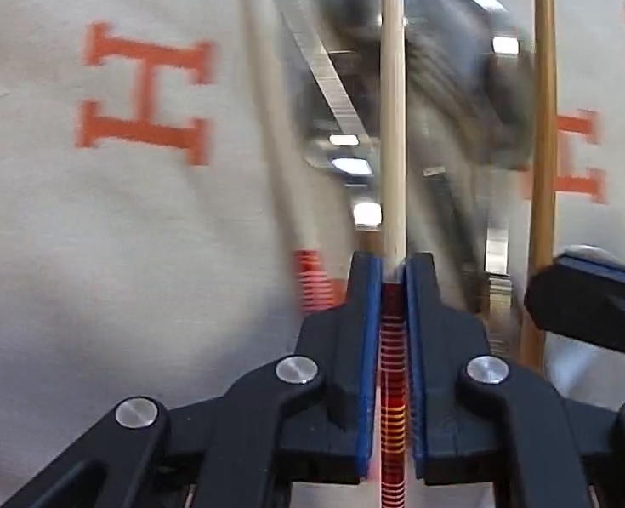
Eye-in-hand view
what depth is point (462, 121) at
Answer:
About 18.5 cm.
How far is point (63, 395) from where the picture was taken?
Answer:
Estimated at 15.5 cm.
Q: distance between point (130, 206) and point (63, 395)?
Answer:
I'd say 6.7 cm.
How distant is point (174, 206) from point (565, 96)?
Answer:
Around 17.0 cm, point to point.
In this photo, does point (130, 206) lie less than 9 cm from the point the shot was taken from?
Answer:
No
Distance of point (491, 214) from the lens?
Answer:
Roughly 18.9 cm.
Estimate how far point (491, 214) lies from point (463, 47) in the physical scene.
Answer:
Estimated: 6.4 cm.
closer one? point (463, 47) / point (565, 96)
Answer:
Point (463, 47).
